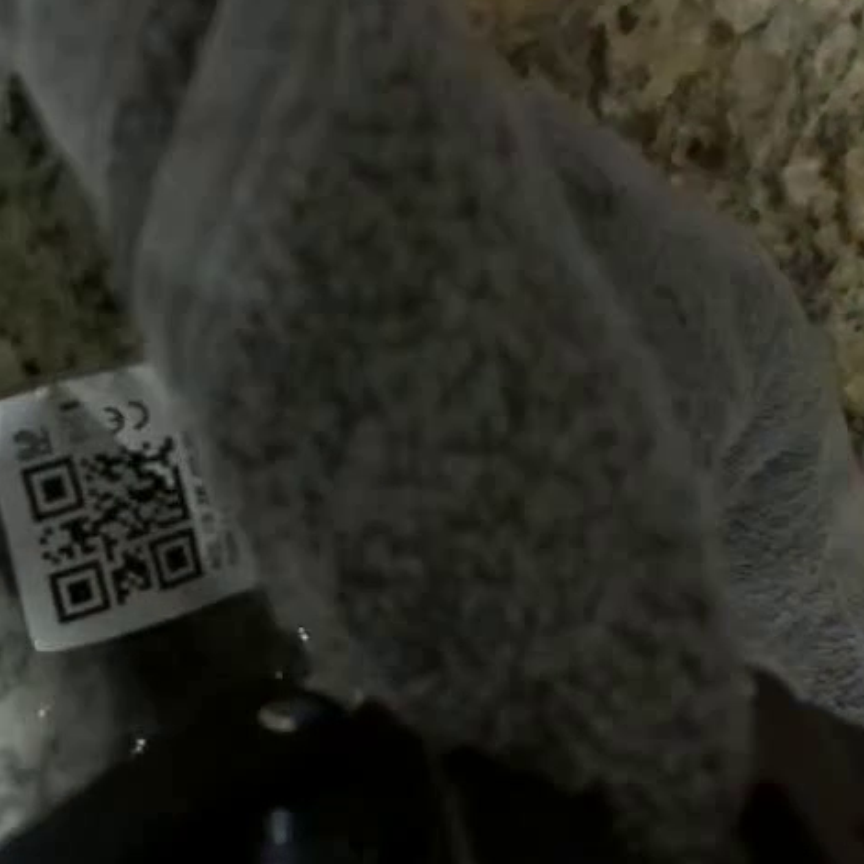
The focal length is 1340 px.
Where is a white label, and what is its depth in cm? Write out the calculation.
Position in the image: (131, 553)
Edges: (75, 378), (149, 625)
Apparent size = sqrt((149 - 75)^2 + (625 - 378)^2) = 258 px
Physical size ≈ 4.9 cm
Distance = focal length * physical size / apparent size = 1340 * 4.9 / 258 = 25.4 cm
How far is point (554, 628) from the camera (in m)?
0.114
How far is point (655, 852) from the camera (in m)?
0.112
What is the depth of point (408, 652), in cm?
11.9
